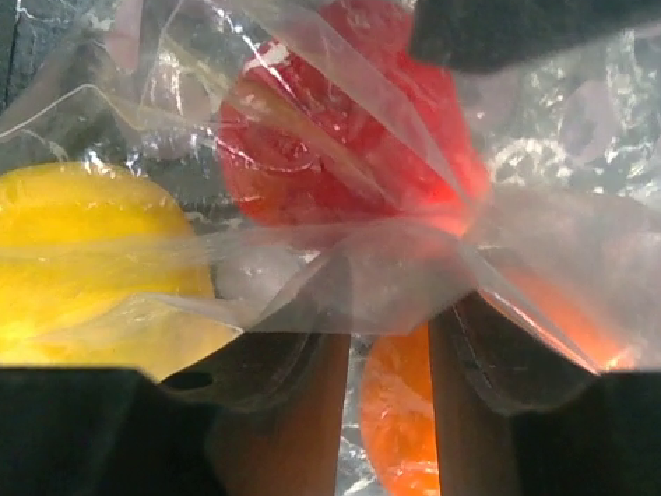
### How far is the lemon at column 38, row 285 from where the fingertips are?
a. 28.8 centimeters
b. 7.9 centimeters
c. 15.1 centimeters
b.

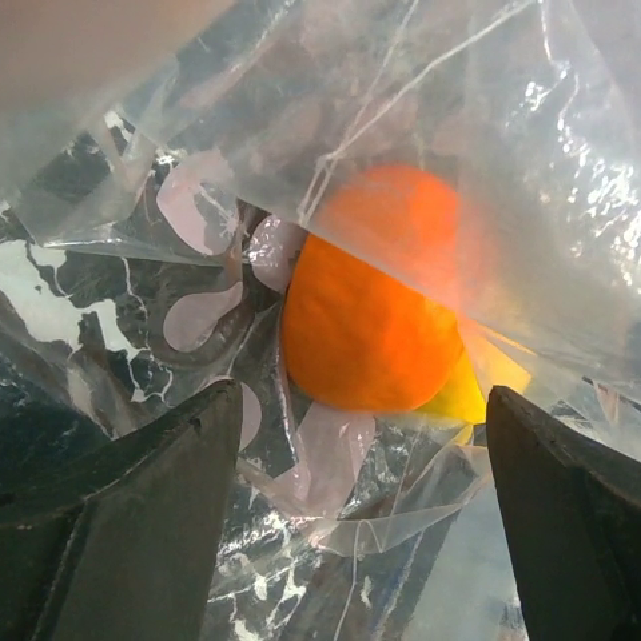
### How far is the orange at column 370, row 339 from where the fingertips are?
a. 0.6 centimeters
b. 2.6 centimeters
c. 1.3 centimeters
b.

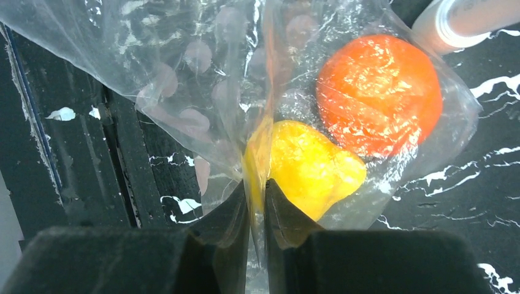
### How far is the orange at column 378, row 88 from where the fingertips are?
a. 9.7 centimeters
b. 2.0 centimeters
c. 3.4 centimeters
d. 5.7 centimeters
a.

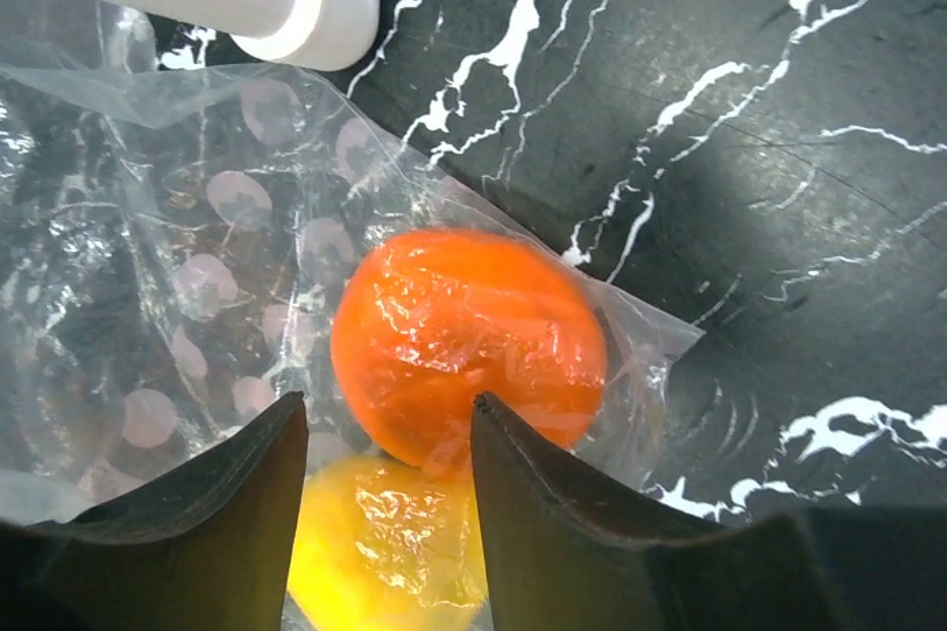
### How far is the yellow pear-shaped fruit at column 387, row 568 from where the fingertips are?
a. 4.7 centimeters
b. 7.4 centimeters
b.

